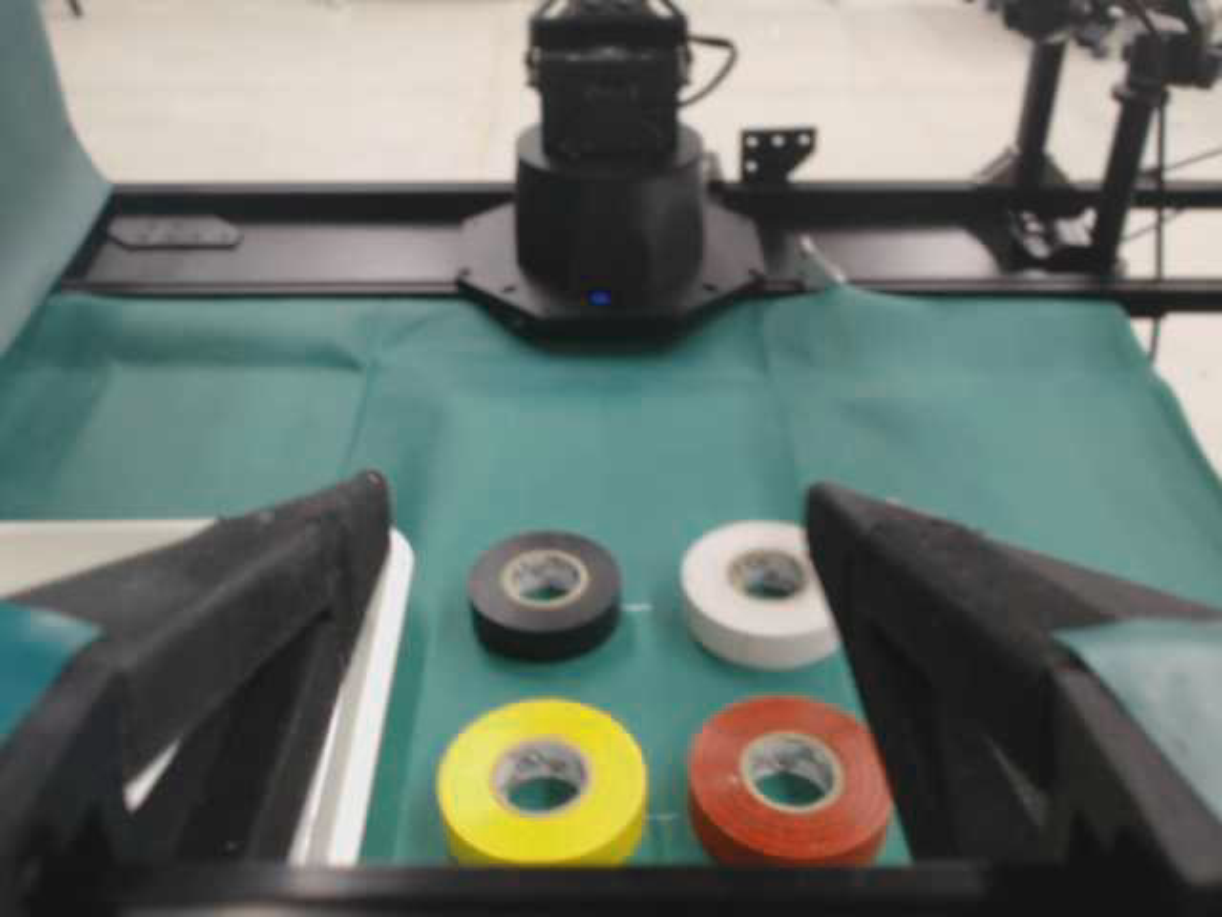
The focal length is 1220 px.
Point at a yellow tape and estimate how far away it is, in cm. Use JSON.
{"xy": [527, 746], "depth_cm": 45.7}
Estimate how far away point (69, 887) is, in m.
0.09
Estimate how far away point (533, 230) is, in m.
0.79
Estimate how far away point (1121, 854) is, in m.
0.09
